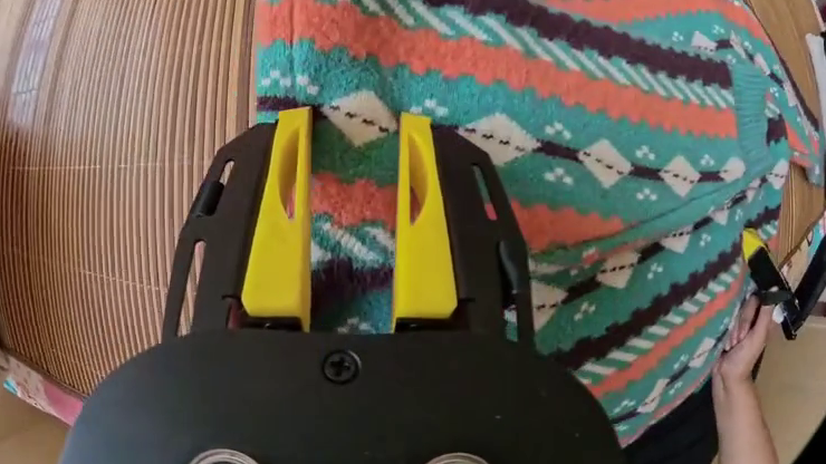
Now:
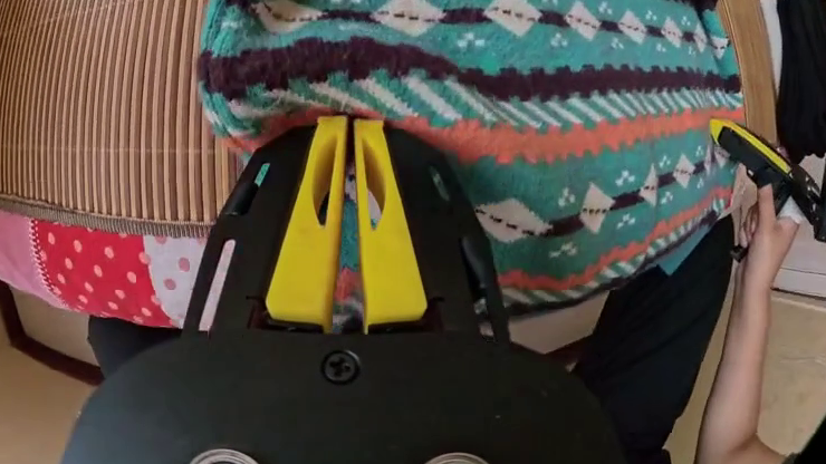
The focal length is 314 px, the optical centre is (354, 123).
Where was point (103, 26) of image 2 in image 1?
[131, 295]
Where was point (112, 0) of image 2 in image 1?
[132, 273]
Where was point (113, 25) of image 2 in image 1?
[140, 298]
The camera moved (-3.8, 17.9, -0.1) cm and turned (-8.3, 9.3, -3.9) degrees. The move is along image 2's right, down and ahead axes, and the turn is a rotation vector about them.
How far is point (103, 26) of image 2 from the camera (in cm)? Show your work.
Same point in image 1: (131, 295)
Lens distortion: too large to triangulate
Depth by eye ≈ 19.0 cm
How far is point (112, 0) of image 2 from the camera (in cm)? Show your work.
Same point in image 1: (132, 273)
Lens distortion: too large to triangulate
Depth by eye ≈ 19.2 cm
